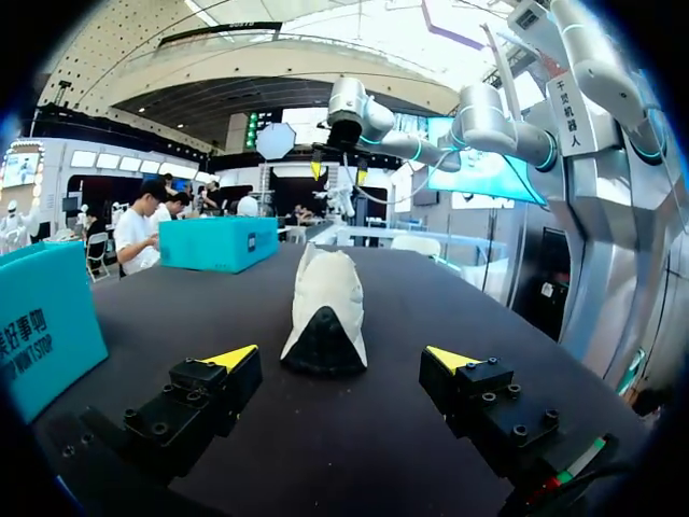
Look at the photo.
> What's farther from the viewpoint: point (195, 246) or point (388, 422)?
point (195, 246)
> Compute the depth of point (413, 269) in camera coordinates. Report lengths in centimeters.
72.5 cm
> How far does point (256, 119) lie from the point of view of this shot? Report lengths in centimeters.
596.3 cm
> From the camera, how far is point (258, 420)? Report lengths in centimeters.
14.3 cm
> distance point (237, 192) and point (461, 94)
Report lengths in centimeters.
721.7 cm
